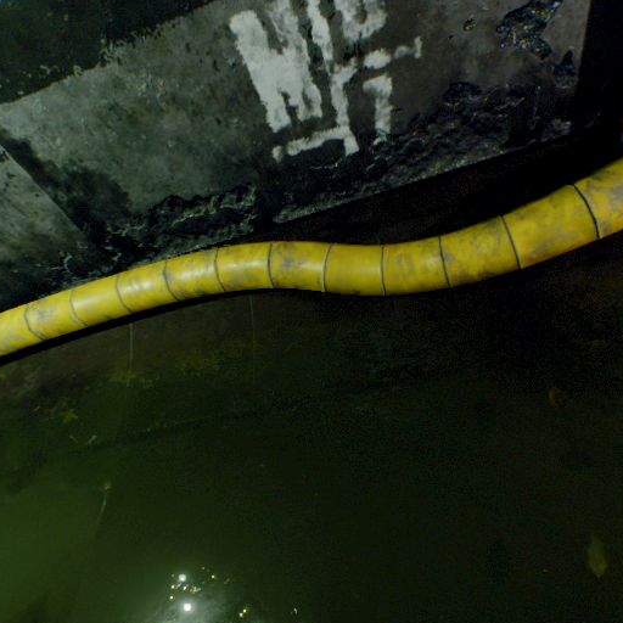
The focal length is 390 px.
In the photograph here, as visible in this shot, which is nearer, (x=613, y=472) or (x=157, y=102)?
(x=613, y=472)

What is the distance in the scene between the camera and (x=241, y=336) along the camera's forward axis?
3.49 m

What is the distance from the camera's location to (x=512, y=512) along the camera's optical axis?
2.14m

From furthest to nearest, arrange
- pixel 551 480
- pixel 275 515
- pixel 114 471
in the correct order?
1. pixel 114 471
2. pixel 275 515
3. pixel 551 480

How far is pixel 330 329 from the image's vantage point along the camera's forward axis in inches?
128

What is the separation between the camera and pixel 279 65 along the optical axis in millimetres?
2649

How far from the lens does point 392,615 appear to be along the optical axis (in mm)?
2021

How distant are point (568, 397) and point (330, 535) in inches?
68.2

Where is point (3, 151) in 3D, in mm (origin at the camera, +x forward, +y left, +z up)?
(2993, 2323, 1205)

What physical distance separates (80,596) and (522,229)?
380cm

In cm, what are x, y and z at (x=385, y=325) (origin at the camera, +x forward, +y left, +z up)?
(310, -59, -11)

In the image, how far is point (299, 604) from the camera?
7.18ft

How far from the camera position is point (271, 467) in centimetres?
278

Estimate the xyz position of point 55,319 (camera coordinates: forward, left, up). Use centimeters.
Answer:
(363, 234, -7)

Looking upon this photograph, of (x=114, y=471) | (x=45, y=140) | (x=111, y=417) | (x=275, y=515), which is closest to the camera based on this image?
(x=275, y=515)

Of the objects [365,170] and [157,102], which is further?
[365,170]

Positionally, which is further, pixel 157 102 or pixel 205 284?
pixel 205 284

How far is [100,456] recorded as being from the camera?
336cm

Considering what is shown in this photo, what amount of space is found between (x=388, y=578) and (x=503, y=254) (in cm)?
210

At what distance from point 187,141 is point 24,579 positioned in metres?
3.40

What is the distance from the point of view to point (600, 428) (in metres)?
2.27

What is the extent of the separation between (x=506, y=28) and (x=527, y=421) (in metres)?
2.57

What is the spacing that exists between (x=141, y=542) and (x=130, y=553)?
0.09 m
